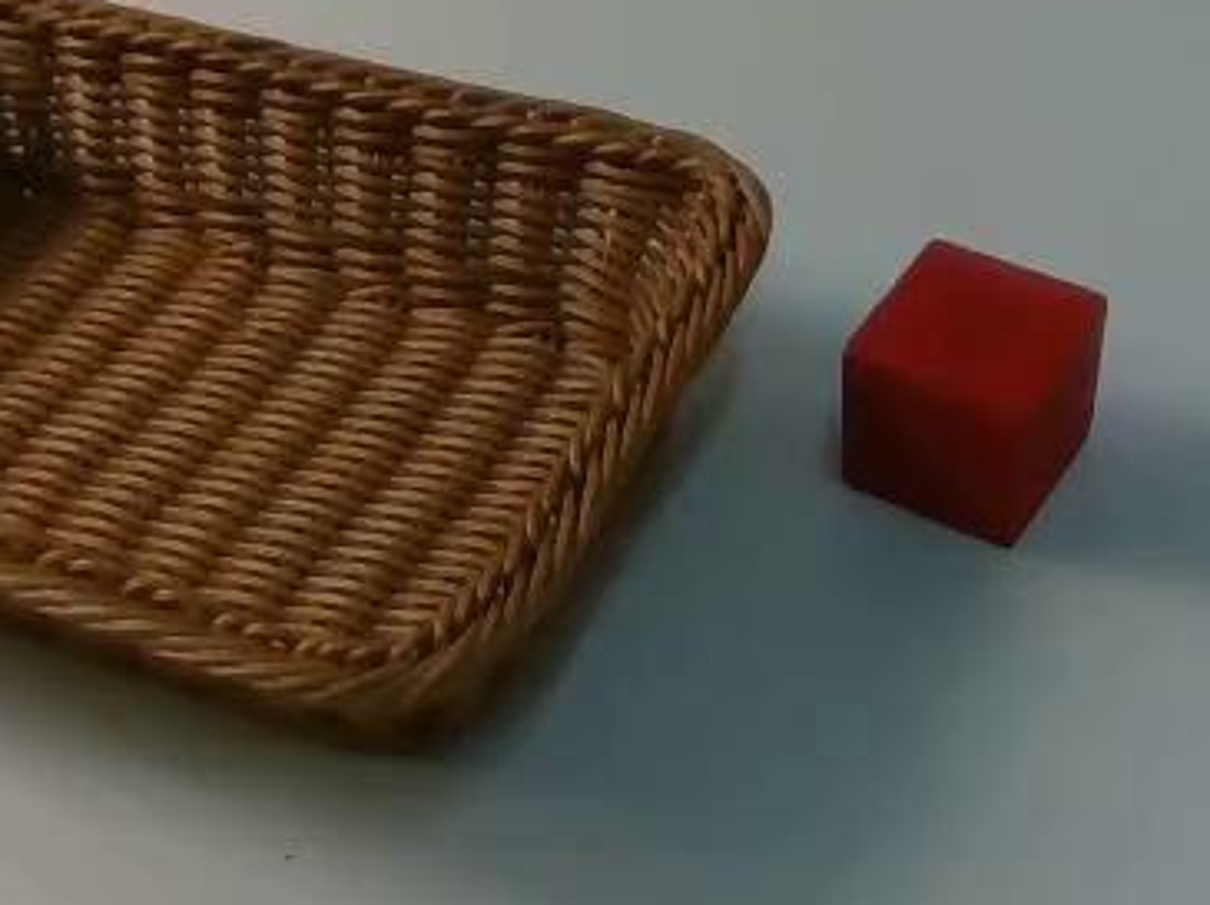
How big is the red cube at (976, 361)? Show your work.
Actual span ≈ 6.6 cm
Edge pixels: (925, 515), (1009, 264)
Span in the image = √((1009 − 925)² + (515 − 264)²) = 265 px
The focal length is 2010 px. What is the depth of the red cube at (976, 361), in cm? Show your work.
Depth = focal length × actual span / span in the image = 2010 × 6.6 / 265 = 50.1 cm
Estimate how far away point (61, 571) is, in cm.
44.6
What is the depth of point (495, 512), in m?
0.52
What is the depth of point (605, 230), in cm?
54.2
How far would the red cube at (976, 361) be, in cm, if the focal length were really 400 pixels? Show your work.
Depth = focal length × actual span / span in the image = 400 × 6.6 / 265 = 10.0 cm
